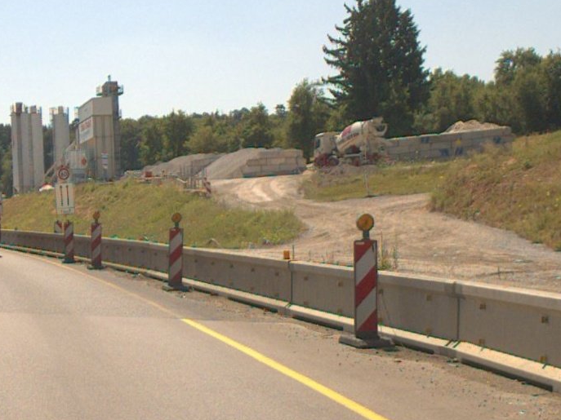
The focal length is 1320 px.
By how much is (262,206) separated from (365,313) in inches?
2340

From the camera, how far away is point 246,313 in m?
20.3

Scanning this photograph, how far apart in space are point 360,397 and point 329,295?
7.25 meters

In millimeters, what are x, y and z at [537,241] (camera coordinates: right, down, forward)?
(9064, 1085, 48286)

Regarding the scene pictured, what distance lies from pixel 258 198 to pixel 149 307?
189 ft

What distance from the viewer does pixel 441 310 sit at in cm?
1494

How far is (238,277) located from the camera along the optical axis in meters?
23.4

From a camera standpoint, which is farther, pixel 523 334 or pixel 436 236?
pixel 436 236

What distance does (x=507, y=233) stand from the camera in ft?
167

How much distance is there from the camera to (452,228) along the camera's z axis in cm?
5364

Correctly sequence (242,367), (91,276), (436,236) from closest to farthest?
(242,367)
(91,276)
(436,236)

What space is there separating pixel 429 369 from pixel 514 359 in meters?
0.88

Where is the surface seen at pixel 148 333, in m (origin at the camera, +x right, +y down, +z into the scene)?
(-1.71, 1.54, 17.09)

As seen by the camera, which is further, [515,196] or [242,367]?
[515,196]

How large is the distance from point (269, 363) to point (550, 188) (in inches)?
1644

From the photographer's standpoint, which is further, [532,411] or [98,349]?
[98,349]

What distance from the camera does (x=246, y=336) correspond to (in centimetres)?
1673

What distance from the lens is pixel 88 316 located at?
66.2ft

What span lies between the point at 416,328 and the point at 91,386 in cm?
487

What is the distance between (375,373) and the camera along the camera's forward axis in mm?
12916

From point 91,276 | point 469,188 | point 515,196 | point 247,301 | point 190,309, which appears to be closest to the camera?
point 190,309

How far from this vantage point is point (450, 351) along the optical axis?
563 inches

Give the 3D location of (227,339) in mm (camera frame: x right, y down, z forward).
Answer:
(-656, 1529, 16317)
